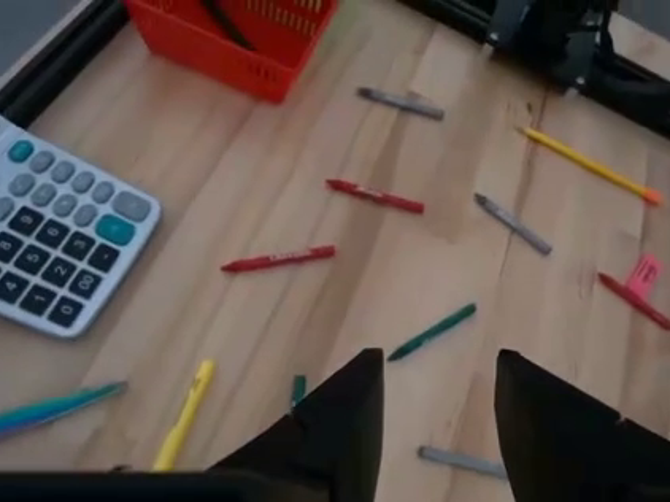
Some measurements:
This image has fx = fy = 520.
From the camera's view, does the bright yellow pen at column 204, row 374 add to the count of things on the gripper's right side?
no

Of the grey crayon at column 494, row 208 or the bright yellow pen at column 204, row 374, which would a left-moving sweep hit last?
the bright yellow pen

If the image is read out row by row starting from the top, is the dark green crayon at column 465, row 312 reached after the grey crayon at column 494, row 208?
yes

A horizontal line sweeps down the photo from the top edge. Which of the grey crayon at column 494, row 208 or the bright yellow pen at column 204, row 374 does it touch first?
the grey crayon

Looking at a transparency of this image from the side where it reads correctly, is the grey crayon at column 494, row 208 to the left or right?
right

After spinning the image half a turn, is the dark green crayon at column 465, row 312 on the right-hand side?
no

